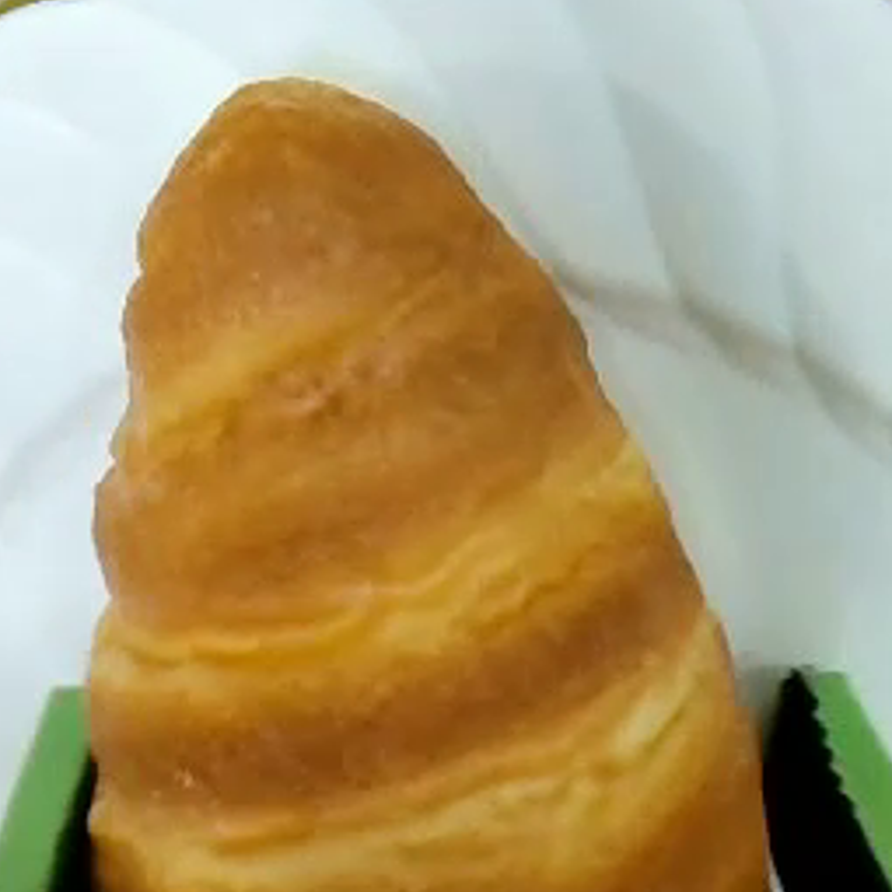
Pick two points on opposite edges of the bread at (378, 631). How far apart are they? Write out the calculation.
Actual span ≈ 5.5 cm
Opposite edges: (99, 631), (718, 631)
Span in pixels = 718 − 99 = 619 px
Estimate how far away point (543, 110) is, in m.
0.12
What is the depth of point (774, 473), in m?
0.13
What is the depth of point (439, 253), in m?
0.10
